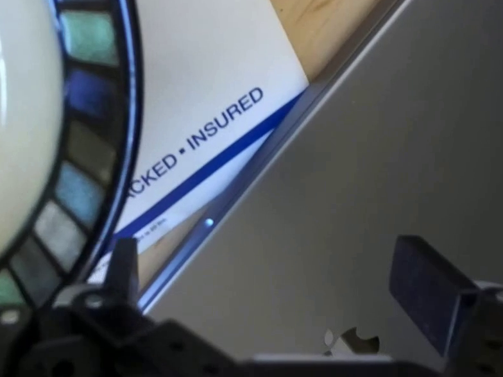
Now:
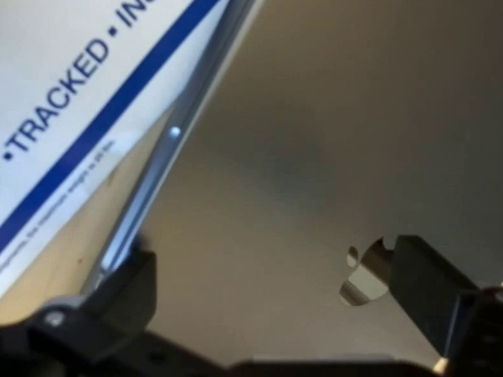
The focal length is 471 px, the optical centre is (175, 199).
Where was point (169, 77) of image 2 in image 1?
[207, 184]
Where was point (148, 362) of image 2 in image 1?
on the gripper
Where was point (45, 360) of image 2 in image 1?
on the gripper
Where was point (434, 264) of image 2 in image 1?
on the gripper
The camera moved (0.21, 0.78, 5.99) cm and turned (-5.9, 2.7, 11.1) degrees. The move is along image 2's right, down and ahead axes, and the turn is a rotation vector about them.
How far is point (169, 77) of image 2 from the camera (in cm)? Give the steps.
Same point in image 1: (207, 184)
Lens distortion: small
With the camera's turn undone = (207, 184) rotated by (5.9, -2.7, -11.1) degrees = (177, 132)
Shift in y = 132 - 77 = 55 px
Pixels from centre = 132 - 199 = -67 px
Depth = (focal length * move down - pixels from centre * move ahead) / shift = (471 * 0.78 - (-67) * 5.99) / 55 = (367.38 - (-401.33)) / 55 = 768.71 / 55 = 14.0 cm
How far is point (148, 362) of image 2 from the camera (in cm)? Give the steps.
Same point in image 1: it moves with the camera, so can't triangulate
Depth by eye ~ 8.9 cm
